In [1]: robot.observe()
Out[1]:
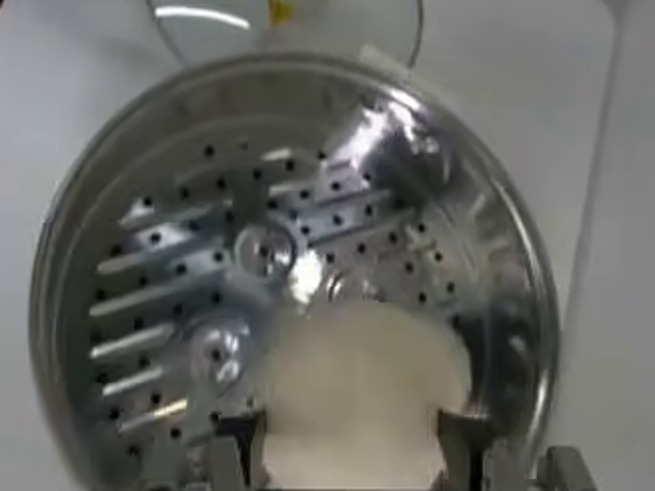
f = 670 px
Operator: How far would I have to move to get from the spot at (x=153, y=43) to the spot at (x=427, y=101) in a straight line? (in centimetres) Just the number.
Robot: 31.1
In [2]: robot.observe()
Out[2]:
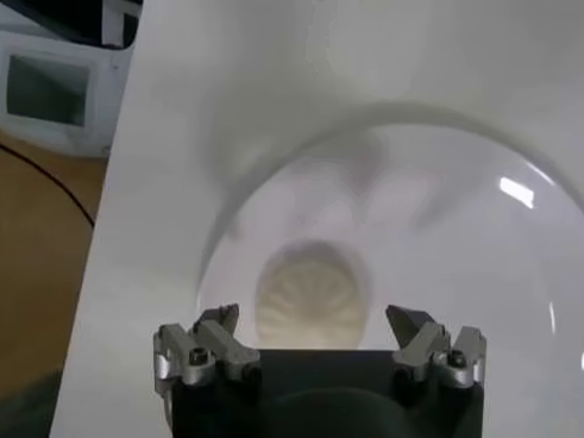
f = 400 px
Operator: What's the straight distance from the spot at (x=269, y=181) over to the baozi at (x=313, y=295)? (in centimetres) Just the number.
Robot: 8.5
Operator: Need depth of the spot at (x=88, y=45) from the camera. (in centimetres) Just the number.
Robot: 82.0
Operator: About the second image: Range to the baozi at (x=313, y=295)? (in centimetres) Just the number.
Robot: 26.1
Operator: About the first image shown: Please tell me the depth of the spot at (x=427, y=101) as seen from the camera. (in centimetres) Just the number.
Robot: 41.6
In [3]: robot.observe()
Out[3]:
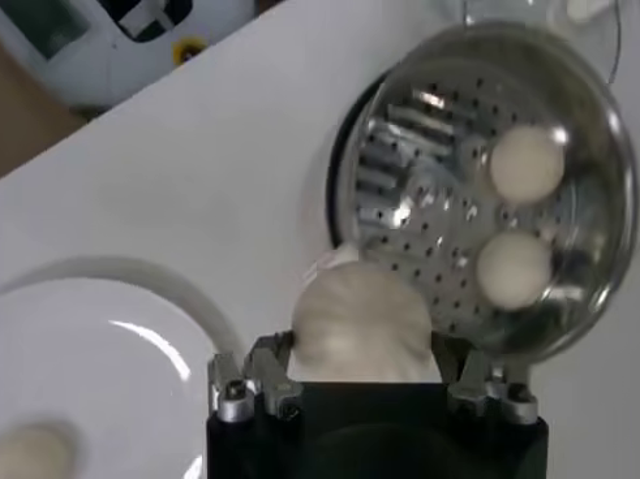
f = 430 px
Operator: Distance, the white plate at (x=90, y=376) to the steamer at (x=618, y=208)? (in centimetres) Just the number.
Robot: 58.0
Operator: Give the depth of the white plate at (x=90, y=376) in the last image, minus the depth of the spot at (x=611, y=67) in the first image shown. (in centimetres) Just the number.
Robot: -31.6
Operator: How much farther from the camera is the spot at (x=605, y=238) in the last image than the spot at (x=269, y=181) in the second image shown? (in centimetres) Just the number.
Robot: 14.1
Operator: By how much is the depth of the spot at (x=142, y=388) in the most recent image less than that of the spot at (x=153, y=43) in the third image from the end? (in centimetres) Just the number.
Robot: 12.1
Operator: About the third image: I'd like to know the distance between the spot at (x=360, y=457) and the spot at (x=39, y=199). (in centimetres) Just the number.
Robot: 47.6
